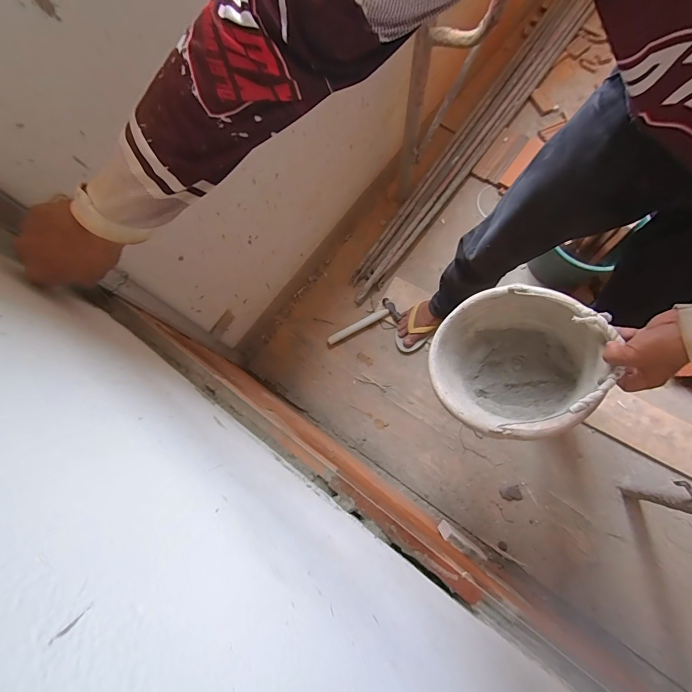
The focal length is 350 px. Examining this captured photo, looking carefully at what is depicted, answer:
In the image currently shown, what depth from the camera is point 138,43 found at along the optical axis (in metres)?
0.419

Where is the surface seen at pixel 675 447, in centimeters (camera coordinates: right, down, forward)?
(97.6, 29.9, 104.3)

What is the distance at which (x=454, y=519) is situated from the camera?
1.026m

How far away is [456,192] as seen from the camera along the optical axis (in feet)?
4.214

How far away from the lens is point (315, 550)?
0.281 metres

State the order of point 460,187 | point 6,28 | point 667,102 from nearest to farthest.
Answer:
point 667,102
point 6,28
point 460,187

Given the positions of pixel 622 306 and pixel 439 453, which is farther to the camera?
pixel 439 453

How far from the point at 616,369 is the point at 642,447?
2.792 ft

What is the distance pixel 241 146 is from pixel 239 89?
0.047m

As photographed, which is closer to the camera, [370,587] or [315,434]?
[370,587]

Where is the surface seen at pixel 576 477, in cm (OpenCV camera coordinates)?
(69.2, 39.4, 105.7)

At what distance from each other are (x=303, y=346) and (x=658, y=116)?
3.269 ft

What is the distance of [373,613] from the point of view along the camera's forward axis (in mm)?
244

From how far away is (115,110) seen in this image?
44.3 cm

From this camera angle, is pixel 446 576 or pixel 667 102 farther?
pixel 446 576

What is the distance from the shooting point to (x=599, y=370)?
19.27 inches

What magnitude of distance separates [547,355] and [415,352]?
52.2 cm

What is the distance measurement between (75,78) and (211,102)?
246 mm

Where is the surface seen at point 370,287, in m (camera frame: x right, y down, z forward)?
(0.083, -0.197, 1.189)

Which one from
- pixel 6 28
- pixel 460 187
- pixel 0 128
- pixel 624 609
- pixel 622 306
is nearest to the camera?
pixel 6 28

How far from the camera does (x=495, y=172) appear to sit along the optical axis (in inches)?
51.52

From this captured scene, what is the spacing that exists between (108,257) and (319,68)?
0.931 ft

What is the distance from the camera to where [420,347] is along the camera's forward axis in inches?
45.42
